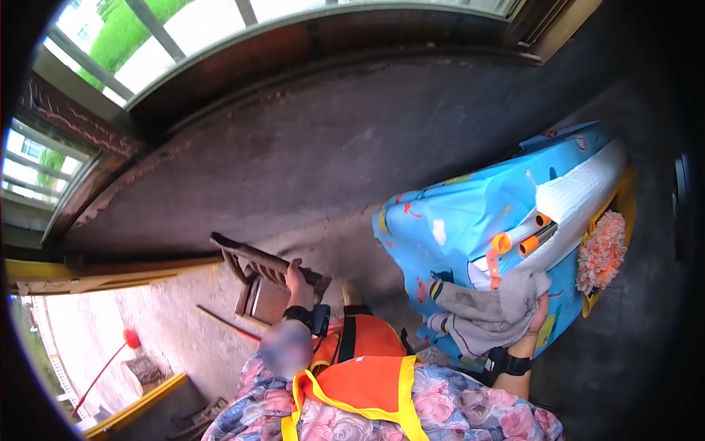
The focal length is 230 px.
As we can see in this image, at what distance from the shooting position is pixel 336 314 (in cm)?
116.6

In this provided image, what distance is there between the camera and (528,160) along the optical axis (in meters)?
0.283

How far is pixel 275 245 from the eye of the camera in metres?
1.207

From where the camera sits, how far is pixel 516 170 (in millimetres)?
279

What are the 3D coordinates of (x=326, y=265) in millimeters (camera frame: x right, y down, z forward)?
(-110, 302, 1209)

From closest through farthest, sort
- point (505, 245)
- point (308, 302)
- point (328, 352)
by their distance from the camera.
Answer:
point (505, 245), point (328, 352), point (308, 302)

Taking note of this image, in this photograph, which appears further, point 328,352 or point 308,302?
point 308,302

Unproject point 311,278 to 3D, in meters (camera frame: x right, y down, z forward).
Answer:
(-0.092, 0.176, 0.566)

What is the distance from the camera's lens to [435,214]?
0.425 m

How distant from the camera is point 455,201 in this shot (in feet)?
1.193

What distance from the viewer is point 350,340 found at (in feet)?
1.480

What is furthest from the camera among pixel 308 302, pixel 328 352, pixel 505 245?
pixel 308 302

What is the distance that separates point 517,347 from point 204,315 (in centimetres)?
158.7

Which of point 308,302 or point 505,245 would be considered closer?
point 505,245

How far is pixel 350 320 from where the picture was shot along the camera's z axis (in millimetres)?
567

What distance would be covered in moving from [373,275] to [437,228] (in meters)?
0.822

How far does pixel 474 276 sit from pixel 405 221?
251mm

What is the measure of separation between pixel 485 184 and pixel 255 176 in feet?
1.267

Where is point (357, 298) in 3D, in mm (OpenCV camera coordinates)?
(62, 482, 1165)

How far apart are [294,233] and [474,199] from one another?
3.460ft

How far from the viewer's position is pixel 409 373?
219 millimetres

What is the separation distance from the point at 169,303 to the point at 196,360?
18.08 inches
